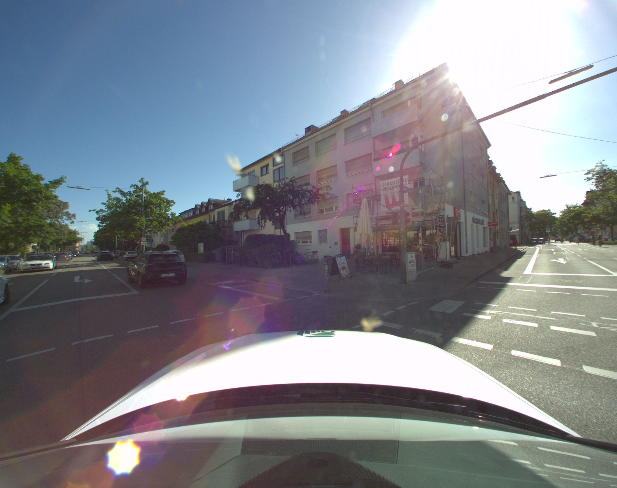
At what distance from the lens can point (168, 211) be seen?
104 ft

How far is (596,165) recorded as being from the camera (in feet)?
119

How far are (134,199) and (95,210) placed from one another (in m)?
4.51

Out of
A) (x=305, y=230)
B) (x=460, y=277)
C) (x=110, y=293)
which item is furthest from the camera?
(x=305, y=230)

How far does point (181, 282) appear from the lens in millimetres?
10218

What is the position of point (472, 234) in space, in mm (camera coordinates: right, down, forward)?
(14076, -674, 20339)

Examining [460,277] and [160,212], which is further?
[160,212]

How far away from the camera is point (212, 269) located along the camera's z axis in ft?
55.2

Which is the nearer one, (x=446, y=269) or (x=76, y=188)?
(x=446, y=269)

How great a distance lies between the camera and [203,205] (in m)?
44.1

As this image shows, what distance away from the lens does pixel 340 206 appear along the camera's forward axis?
2020cm

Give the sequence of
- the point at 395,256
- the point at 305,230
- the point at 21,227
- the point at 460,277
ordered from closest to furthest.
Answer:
1. the point at 460,277
2. the point at 395,256
3. the point at 305,230
4. the point at 21,227

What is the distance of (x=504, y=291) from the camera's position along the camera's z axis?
7635 millimetres

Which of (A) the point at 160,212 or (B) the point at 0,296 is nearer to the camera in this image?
(B) the point at 0,296

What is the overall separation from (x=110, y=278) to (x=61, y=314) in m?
9.23

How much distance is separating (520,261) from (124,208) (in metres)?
41.5

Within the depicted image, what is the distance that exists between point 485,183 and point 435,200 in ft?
52.1

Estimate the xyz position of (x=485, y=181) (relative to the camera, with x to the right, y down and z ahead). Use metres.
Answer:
(19.08, -6.68, 25.48)

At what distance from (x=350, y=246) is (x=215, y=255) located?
14.5 meters

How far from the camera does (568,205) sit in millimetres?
76801

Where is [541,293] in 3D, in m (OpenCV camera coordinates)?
(7.12, 1.55, 7.18)

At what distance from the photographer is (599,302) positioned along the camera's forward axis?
584 centimetres

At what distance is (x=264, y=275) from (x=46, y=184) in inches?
850
